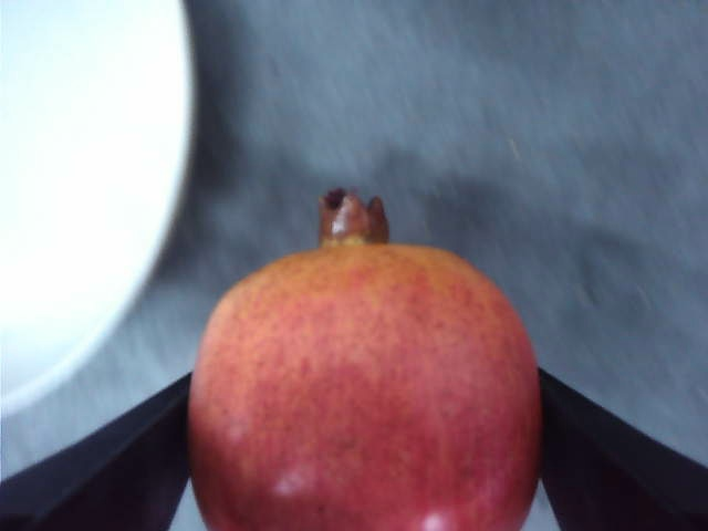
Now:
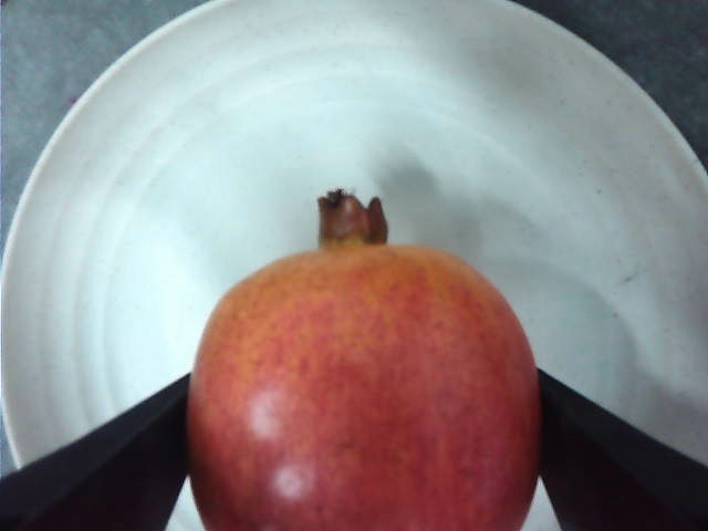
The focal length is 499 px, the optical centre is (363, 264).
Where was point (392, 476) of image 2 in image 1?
moved
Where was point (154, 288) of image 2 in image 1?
out of view
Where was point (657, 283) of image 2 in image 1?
out of view
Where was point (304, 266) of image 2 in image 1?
moved
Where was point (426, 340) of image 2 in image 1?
moved
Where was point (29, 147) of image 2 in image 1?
out of view
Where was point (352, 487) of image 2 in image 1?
moved
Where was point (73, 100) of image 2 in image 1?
out of view
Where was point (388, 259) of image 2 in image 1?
moved
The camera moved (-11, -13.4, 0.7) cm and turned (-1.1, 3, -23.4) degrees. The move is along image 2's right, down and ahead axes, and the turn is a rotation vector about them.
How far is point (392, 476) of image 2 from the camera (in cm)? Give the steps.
In image 1: it moved, so can't triangulate
Depth by eye ≈ 7.8 cm
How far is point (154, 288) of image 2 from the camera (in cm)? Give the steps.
In image 1: out of view, so can't triangulate
Depth by eye ≈ 15.5 cm
